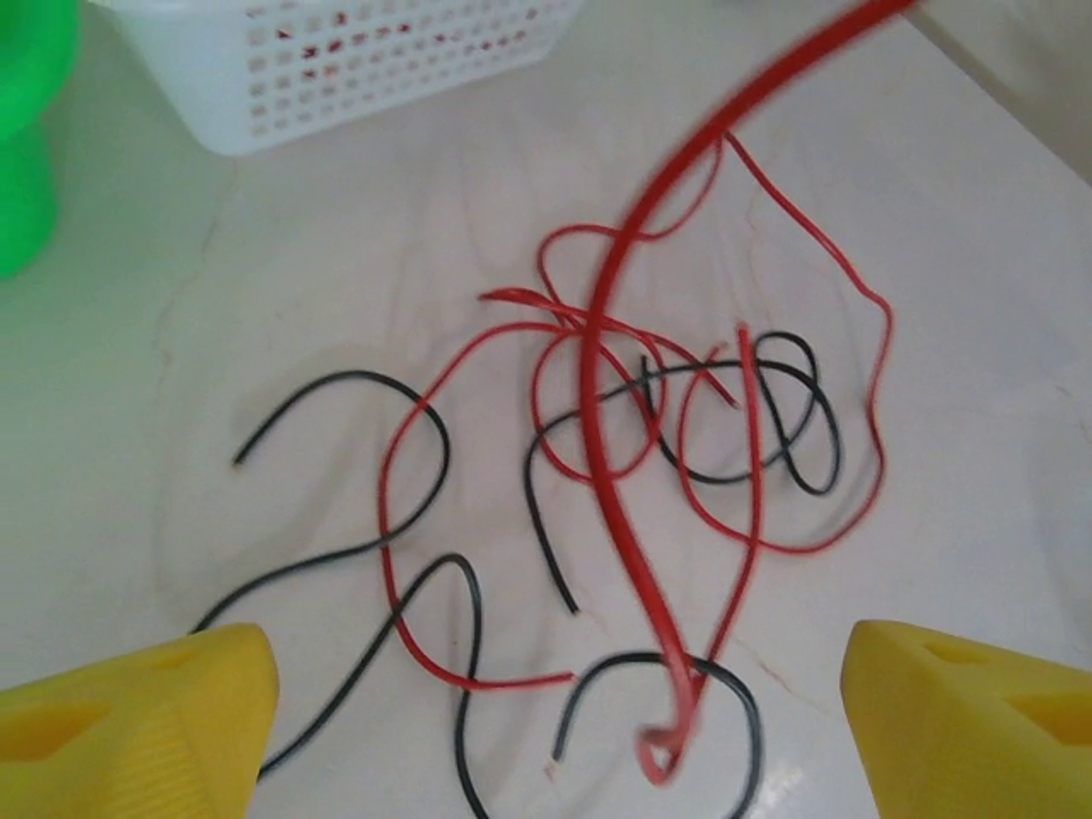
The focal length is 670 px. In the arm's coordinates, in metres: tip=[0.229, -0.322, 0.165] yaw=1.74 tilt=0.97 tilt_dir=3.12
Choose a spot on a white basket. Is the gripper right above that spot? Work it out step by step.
White basket: pixel (263, 75)
Where the gripper would land: (441, 723)
Error right in the picture ≈ -0.086 m
Error up in the picture ≈ 0.208 m
Picture right, in the arm's axes = (cos(yaw), sin(yaw)) = (cos(1.74), sin(1.74)) = (-0.168, 0.986)
Picture up, in the arm's axes = (-sin(yaw), cos(yaw)) = (-0.986, -0.168)
Move = error right * picture right + error up * picture up = -0.086 * (-0.168, 0.986) + 0.208 * (-0.986, -0.168) = (-0.191, -0.120) m
New position = tip + move = (0.229, -0.322) + (-0.191, -0.120) = (0.038, -0.442) m
Length of the move = sqrt((-0.191)^2 + (-0.120)^2) = 0.226 m
Lined up (within 0.02 m)? 0.226 >= 0.02, so no
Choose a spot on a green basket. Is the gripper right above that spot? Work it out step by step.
Green basket: pixel (40, 29)
Where the gripper would land: (441, 723)
Error right in the picture ≈ -0.133 m
Error up in the picture ≈ 0.166 m
Picture right, in the arm's axes = (cos(yaw), sin(yaw)) = (cos(1.74), sin(1.74)) = (-0.168, 0.986)
Picture up, in the arm's axes = (-sin(yaw), cos(yaw)) = (-0.986, -0.168)
Move = error right * picture right + error up * picture up = -0.133 * (-0.168, 0.986) + 0.166 * (-0.986, -0.168) = (-0.141, -0.159) m
New position = tip + move = (0.229, -0.322) + (-0.141, -0.159) = (0.088, -0.481) m
Length of the move = sqrt((-0.141)^2 + (-0.159)^2) = 0.213 m
Lined up (within 0.02 m)? 0.213 >= 0.02, so no
